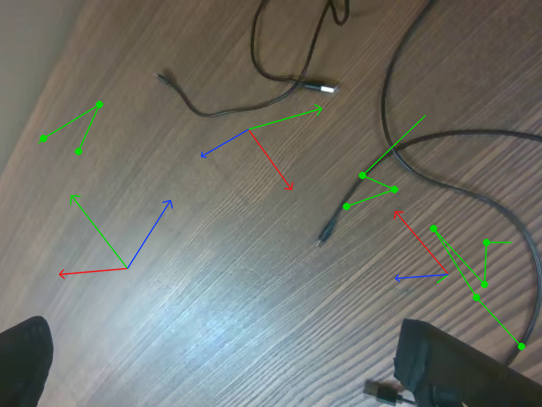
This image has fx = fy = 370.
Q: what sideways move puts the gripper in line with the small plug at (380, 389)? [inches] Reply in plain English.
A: Roughly 5.7 inches right for the small plug at (380, 389).
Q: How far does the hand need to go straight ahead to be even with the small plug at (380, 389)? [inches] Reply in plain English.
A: About 6.8 inches along the axis.
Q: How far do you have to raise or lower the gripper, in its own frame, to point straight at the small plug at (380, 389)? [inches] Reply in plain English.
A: Around 9.4 inches down, I think.
